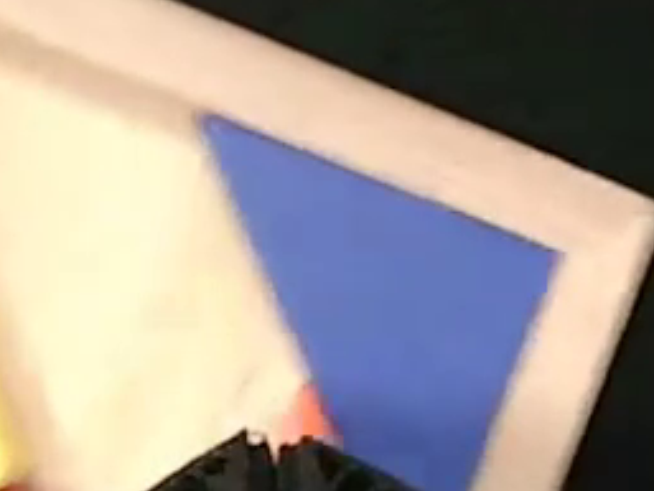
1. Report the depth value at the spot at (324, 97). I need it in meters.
0.151 meters
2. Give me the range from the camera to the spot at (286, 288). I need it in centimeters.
15.0 centimeters
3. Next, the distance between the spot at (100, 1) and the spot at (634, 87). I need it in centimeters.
7.2 centimeters
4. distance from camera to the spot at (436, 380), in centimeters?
15.0 centimeters
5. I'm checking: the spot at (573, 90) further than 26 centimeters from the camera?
nope
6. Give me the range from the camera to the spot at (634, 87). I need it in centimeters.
15.7 centimeters
